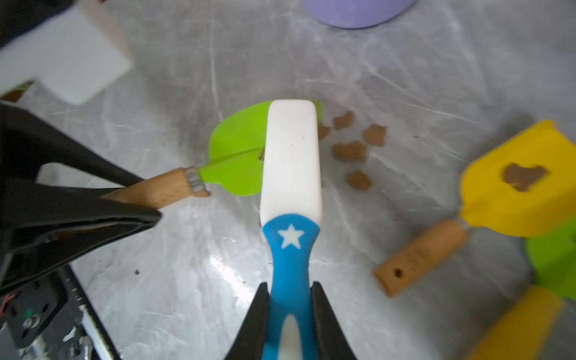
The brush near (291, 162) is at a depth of 0.12 m.
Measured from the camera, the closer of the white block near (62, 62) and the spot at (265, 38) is the white block near (62, 62).
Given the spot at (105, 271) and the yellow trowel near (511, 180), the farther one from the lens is the spot at (105, 271).
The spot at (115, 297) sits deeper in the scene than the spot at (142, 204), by 0.10 m.
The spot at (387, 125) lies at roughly 0.22 m from the camera.
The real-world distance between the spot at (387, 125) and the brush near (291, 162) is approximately 0.15 m.
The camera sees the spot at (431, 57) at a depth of 0.22 m.
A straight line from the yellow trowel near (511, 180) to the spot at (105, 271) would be 0.44 m long.
